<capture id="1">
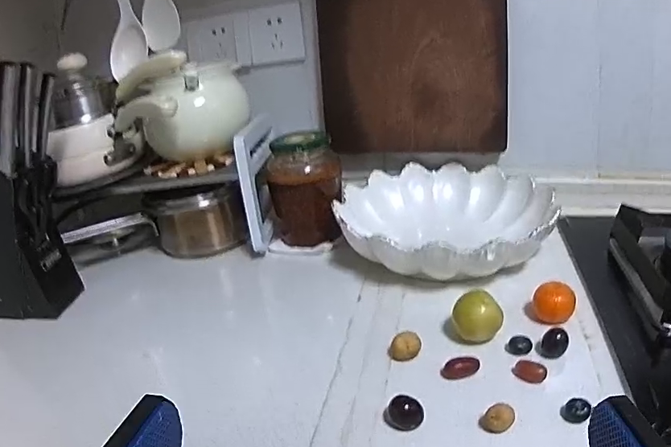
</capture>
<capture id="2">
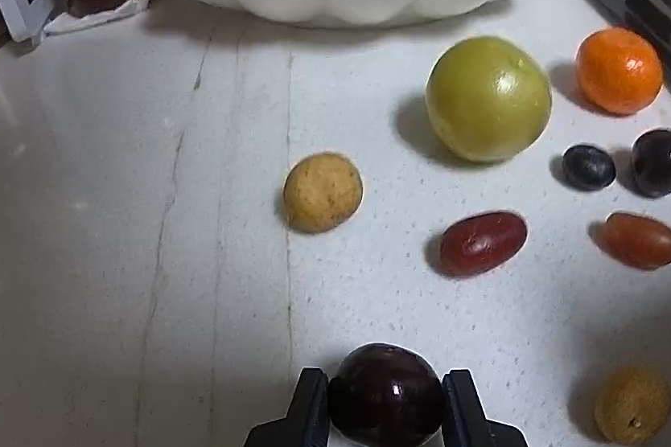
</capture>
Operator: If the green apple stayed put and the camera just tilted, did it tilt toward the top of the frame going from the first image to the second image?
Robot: no
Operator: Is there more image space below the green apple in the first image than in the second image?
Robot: no
